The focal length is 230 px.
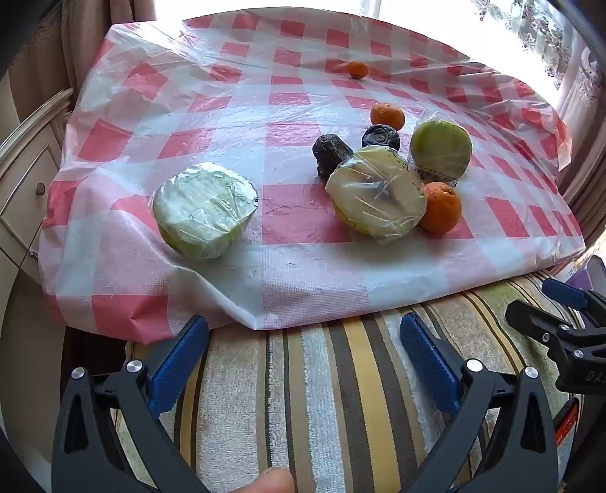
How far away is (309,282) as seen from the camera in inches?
4.91

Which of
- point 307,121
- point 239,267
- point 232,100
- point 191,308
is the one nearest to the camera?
point 191,308

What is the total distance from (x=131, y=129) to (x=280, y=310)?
0.28 metres

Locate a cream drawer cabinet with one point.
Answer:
(23,182)

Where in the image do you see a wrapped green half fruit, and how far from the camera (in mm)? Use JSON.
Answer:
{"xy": [203, 211], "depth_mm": 110}

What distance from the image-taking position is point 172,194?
11.1 centimetres

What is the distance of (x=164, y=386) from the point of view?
0.202 ft

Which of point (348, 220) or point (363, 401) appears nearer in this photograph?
point (363, 401)

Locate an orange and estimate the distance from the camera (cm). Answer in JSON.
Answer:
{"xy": [439, 207], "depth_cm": 13.6}

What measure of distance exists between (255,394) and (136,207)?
14.3 centimetres

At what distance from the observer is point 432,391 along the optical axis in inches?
2.76

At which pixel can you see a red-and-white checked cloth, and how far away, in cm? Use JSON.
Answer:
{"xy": [288, 205], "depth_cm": 15.9}

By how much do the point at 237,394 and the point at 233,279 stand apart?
0.200ft

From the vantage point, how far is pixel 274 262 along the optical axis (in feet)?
0.43

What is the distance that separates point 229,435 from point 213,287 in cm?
7.1

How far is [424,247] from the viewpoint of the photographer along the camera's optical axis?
5.79 inches

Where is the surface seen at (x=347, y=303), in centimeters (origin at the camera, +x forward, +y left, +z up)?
(11.9, -2.2, -2.7)

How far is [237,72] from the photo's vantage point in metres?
0.32

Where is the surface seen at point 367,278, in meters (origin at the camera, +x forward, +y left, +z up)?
(0.129, -0.036, -0.015)

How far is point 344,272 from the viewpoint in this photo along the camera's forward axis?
13.1 cm

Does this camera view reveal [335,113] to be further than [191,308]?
Yes
